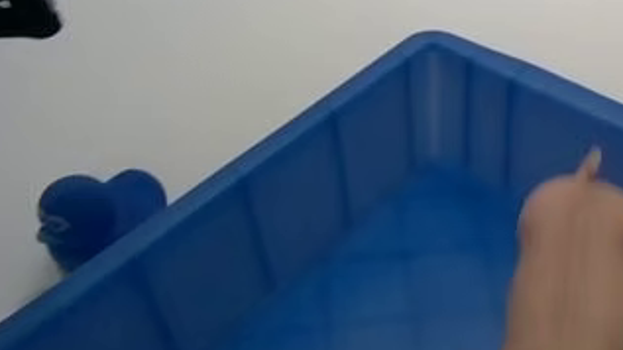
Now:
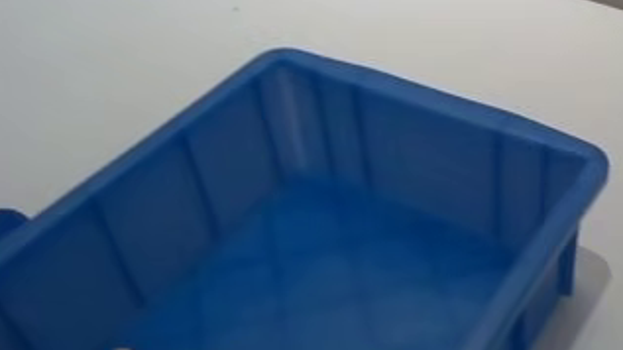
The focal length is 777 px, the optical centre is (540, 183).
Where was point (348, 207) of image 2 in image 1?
[483, 205]
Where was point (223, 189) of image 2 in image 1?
[360, 175]
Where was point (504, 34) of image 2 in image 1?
out of view
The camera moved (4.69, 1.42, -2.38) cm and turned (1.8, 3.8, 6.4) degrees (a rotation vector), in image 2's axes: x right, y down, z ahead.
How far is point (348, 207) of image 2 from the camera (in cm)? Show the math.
In image 1: (483, 205)
Lens distortion: small
Corrected for the turn = (483, 205) rotated by (-1.8, -3.8, -6.4) degrees = (435, 239)
Parallax in x = 435 - 348 = 87 px
Pixels from centre = 435 - 540 = -105 px
Depth = (focal length * move right - pixels from centre * move ahead) / parallax = (777 * 4.69 - (-105) * (-2.38)) / 87 = (3644.13 - 249.9) / 87 = 3394.23 / 87 = 39.0 cm
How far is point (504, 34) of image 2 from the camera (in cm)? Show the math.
In image 1: out of view, so can't triangulate
Estimated depth: about 52.6 cm
